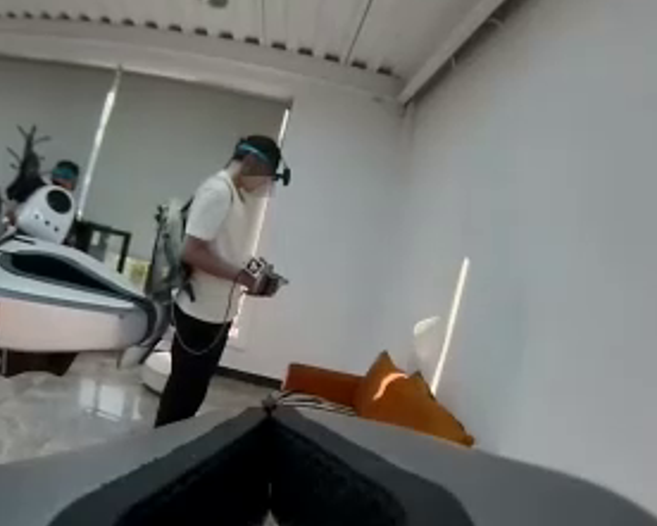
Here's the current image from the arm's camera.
Prompt: Tell me if point (324, 398) is farther away than point (417, 153). Answer in JSON.
Response: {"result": false}

Prompt: Compare point (472, 222) with point (113, 201): which one is closer to the camera? Answer in JSON.
Response: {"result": "point (472, 222)"}

Prompt: What distance separates point (401, 408) from point (339, 198)? Measure in m. No need to be exact. Answer in JSON.
Response: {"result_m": 1.8}

